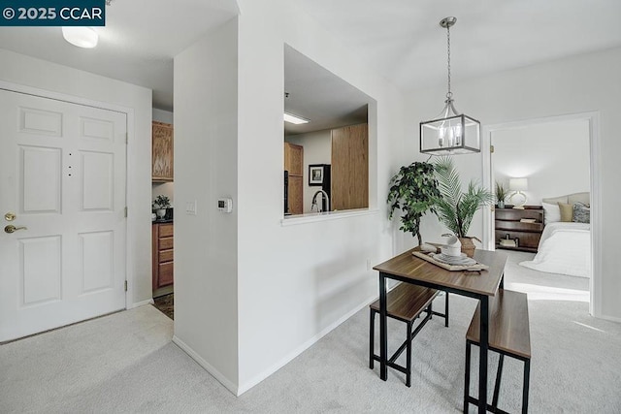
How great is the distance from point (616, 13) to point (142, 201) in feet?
15.0

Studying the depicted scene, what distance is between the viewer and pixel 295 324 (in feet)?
7.04

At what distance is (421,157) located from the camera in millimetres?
3670

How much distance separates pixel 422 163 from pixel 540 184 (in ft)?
14.7

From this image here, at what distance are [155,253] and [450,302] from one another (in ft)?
11.3

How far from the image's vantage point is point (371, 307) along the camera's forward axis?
6.41 ft

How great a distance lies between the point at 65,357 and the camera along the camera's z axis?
210cm

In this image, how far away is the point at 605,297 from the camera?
2.74m

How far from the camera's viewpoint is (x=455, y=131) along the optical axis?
6.40ft

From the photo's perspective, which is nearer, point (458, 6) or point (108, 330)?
point (458, 6)

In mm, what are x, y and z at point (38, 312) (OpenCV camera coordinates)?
(-2383, 926, 2445)

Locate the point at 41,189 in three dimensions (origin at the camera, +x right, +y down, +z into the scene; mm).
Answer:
(-2365, -153, 2453)

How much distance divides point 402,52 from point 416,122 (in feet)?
3.85

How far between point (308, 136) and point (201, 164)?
353 cm

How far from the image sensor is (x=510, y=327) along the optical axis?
1.67m

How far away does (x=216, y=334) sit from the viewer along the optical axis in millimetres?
1896

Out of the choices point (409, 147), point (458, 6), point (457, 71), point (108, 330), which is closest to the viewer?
point (458, 6)

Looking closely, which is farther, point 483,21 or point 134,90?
point 134,90

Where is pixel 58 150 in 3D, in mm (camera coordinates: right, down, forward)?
(-2279, -509, 2527)

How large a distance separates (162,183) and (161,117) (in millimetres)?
883

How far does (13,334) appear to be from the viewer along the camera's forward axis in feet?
7.64

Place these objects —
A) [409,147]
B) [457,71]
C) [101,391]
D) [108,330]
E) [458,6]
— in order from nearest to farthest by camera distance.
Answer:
[101,391]
[458,6]
[108,330]
[457,71]
[409,147]

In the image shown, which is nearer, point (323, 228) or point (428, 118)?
point (323, 228)
